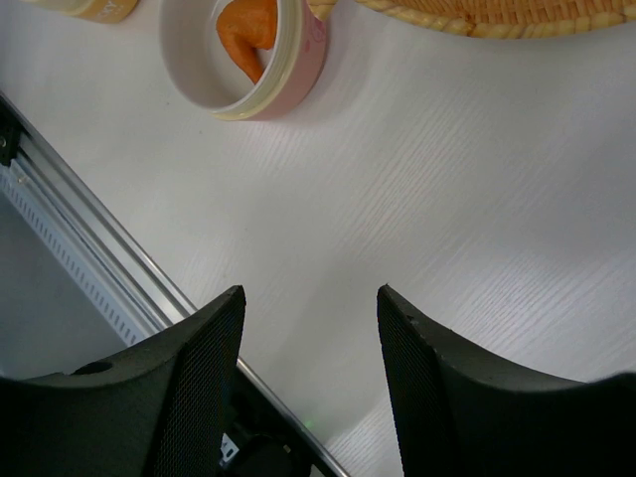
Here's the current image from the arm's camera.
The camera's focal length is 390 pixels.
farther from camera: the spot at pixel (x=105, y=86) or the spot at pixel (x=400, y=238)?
The spot at pixel (x=105, y=86).
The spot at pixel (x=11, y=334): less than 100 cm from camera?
Yep.
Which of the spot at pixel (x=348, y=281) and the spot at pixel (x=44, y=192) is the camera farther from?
The spot at pixel (x=44, y=192).
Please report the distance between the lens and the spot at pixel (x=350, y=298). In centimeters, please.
30.7 cm.
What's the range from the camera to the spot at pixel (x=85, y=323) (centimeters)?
51.0 cm.
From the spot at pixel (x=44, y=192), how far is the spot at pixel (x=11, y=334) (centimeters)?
29.9 cm.
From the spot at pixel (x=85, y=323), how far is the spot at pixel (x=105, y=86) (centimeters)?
30.3 cm.
